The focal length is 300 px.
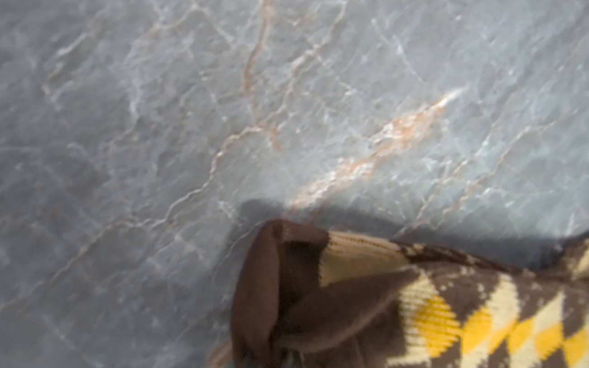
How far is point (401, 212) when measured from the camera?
112 mm

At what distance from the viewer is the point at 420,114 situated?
10.9 centimetres

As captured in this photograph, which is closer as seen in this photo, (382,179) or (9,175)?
(9,175)

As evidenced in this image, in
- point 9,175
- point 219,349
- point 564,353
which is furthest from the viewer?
point 564,353

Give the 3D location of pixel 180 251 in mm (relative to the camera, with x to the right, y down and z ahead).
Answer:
(-34, 19, 87)

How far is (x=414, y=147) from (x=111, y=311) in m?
0.108

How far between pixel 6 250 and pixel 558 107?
0.191 m

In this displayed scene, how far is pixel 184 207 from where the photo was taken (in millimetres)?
86

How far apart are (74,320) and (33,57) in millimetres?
66

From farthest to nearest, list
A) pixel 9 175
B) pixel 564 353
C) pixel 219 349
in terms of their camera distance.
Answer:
pixel 564 353 > pixel 219 349 > pixel 9 175

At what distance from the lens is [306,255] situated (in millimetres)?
98

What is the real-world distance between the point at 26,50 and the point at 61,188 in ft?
0.104

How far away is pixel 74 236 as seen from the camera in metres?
0.077

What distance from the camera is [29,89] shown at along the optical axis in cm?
6.9

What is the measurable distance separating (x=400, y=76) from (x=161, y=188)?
8.2cm

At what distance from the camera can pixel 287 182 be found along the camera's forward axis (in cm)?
9.6

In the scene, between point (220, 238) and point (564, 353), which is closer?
point (220, 238)

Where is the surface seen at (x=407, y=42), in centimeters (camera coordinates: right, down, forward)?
(3.5, -4.2, 10.4)

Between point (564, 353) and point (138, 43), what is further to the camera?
point (564, 353)

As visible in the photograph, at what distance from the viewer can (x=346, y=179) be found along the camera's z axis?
103mm

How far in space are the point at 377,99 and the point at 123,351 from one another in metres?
0.107

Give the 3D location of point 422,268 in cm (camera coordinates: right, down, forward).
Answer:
(4.1, 2.6, 10.4)

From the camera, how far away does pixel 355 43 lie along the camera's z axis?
98 mm
